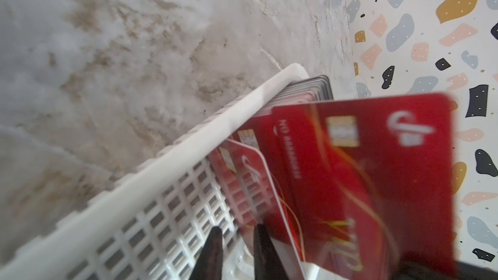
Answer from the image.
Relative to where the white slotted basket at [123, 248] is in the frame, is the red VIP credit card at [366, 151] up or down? up
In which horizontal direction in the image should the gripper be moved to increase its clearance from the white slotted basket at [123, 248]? right
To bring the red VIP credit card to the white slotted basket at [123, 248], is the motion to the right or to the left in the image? left
